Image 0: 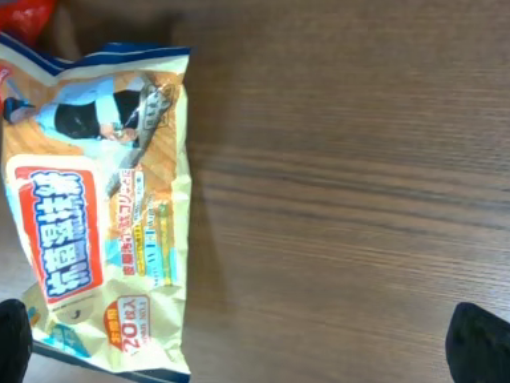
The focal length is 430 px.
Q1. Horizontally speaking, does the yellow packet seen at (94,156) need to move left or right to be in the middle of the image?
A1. right

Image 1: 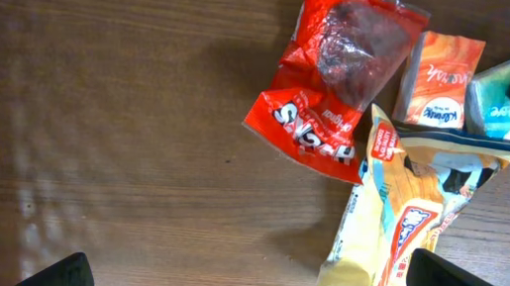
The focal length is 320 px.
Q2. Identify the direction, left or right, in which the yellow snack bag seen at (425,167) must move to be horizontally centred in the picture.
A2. left

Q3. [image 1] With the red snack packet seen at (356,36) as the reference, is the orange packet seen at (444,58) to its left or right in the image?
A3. right

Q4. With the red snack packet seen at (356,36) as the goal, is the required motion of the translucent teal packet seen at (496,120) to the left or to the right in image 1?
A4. left

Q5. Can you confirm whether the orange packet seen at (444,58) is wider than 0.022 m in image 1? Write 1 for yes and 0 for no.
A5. 1

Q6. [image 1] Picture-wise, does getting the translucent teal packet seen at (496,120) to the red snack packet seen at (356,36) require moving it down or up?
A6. up

